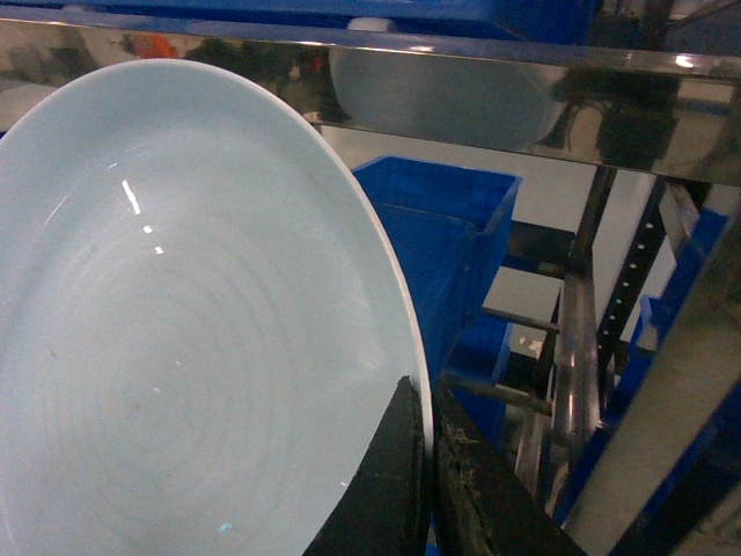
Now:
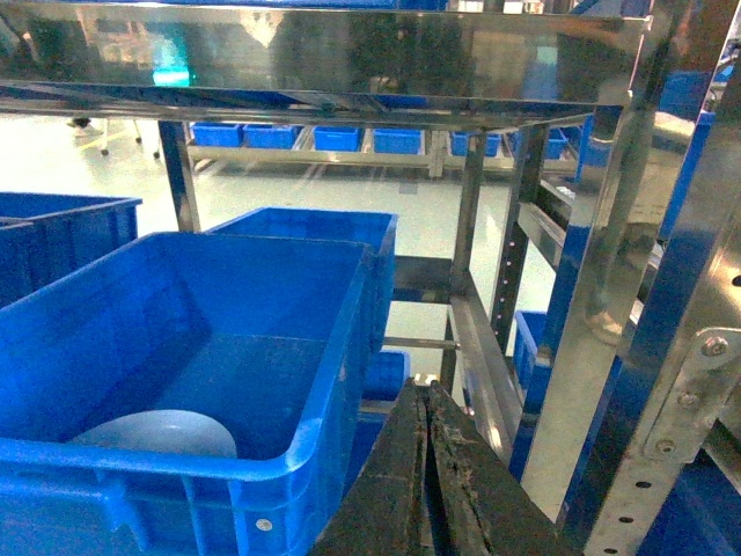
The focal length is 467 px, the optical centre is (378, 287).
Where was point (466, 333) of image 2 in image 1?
[571, 318]
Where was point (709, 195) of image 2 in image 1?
out of view
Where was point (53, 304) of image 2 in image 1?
hidden
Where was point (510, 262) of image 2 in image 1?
[643, 245]
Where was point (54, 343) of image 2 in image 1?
hidden
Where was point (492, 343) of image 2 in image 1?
[591, 336]
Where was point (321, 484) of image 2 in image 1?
hidden
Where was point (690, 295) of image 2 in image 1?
out of view
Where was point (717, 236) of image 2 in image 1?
out of view
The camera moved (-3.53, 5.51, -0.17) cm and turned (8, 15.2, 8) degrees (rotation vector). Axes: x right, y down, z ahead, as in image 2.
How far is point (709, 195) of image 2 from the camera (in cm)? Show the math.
Same point in image 1: out of view, so can't triangulate
Depth by eye ~ 28.7 cm
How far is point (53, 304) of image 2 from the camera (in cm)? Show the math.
Same point in image 1: hidden, so can't triangulate
Depth by eye ~ 48.2 cm
